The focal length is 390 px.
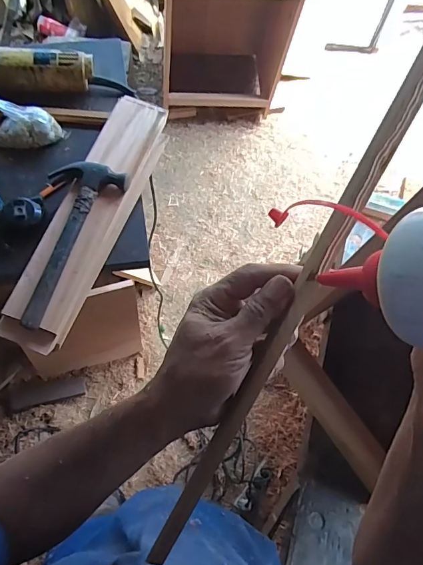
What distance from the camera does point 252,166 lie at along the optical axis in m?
1.852

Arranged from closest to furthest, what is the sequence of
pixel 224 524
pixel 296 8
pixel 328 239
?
pixel 328 239 → pixel 224 524 → pixel 296 8

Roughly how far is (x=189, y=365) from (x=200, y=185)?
1601 millimetres

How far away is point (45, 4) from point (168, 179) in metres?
0.973

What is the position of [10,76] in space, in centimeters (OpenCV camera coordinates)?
(-35.6, -35.8, 70.0)

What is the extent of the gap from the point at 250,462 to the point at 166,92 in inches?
60.66

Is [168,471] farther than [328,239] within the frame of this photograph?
Yes

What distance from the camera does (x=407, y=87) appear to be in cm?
24.1

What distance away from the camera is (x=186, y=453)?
52.73 inches

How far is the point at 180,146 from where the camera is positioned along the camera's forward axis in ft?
6.032

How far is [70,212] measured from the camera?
1.979ft

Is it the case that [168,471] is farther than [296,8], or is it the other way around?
[296,8]

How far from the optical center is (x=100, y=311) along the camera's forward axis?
1.408m

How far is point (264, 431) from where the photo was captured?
4.561ft

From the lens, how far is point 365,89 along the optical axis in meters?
2.203

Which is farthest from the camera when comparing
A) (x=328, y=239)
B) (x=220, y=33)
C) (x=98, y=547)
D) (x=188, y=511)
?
(x=220, y=33)

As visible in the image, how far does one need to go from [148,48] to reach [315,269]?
6.948 ft

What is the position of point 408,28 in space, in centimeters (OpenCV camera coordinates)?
(104.9, -135.7, 242.6)

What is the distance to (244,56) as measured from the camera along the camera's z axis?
7.093ft

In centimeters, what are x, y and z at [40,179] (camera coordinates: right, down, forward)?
(-31.4, -18.5, 71.1)

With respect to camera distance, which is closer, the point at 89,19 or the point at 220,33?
the point at 89,19

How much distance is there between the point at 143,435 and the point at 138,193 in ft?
1.628

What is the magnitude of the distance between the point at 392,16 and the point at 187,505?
2.529 m
